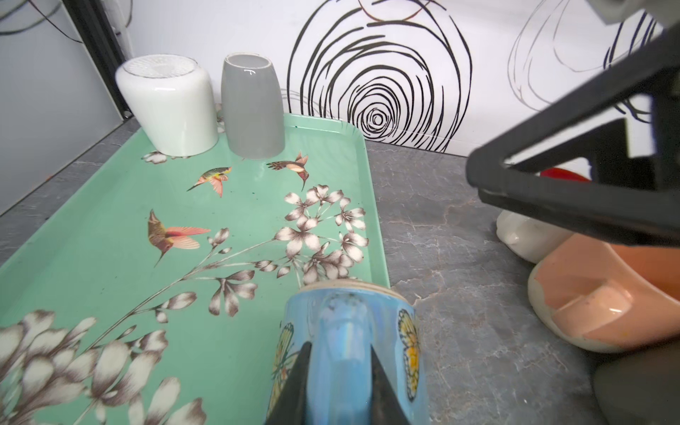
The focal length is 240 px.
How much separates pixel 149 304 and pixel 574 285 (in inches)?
13.76

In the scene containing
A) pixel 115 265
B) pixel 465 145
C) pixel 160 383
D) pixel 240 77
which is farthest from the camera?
pixel 465 145

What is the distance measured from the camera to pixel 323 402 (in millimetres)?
66

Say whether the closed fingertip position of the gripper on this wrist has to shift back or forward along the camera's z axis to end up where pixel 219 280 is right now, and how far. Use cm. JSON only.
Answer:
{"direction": "forward", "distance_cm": 11.9}

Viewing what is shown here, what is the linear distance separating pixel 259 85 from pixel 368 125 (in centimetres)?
22.4

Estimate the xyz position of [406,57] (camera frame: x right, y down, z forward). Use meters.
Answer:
(0.108, -0.233, 0.375)

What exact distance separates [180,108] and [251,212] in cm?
14.0

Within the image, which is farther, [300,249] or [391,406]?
[300,249]

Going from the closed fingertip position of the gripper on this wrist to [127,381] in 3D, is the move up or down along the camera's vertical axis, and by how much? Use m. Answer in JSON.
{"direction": "down", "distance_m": 0.054}

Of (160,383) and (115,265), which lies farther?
(115,265)

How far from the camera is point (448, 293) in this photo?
0.803ft

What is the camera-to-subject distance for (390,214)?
0.306m

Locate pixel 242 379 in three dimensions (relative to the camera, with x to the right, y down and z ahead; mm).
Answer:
(-69, 110, 171)

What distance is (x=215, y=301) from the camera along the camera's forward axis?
202 millimetres

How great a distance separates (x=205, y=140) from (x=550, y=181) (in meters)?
0.354

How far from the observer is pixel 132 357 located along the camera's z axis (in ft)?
0.555

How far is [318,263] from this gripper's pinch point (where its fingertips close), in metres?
0.147

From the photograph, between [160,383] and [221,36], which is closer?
[160,383]

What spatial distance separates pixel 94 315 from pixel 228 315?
9.8 centimetres

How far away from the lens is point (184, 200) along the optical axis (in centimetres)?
26.6

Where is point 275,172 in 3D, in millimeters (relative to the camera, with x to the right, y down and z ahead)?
(-84, -54, 319)

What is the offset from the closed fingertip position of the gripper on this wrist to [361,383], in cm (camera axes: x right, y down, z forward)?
(0.8, -0.6, -2.5)

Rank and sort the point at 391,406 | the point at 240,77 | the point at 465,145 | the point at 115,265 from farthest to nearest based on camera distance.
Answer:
the point at 465,145, the point at 240,77, the point at 115,265, the point at 391,406

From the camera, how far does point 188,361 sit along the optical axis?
172 millimetres

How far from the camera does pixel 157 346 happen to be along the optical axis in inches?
6.91

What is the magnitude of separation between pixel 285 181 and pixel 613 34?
499 mm

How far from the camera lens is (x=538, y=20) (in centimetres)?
33.3
